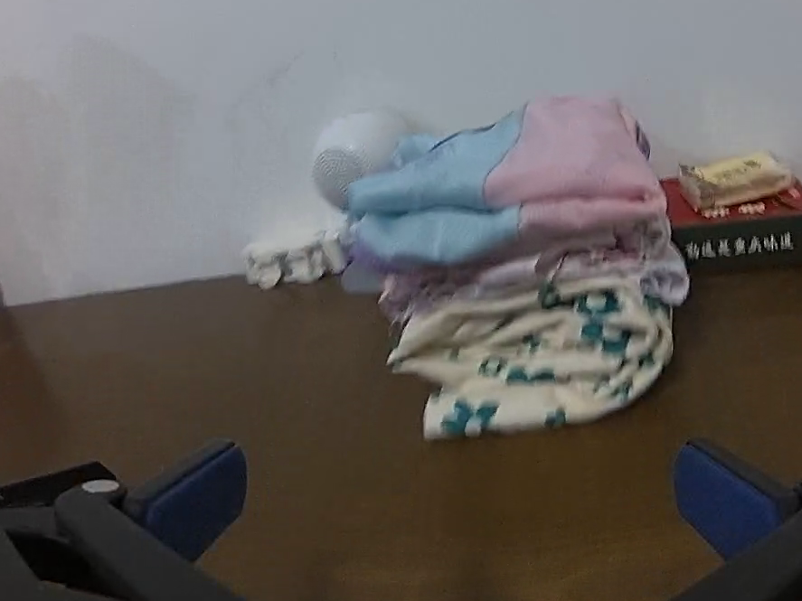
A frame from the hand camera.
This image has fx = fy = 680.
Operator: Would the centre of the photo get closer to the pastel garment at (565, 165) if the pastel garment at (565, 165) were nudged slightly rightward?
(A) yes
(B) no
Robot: (B) no
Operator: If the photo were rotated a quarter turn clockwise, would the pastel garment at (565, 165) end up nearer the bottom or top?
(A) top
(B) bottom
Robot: (B) bottom
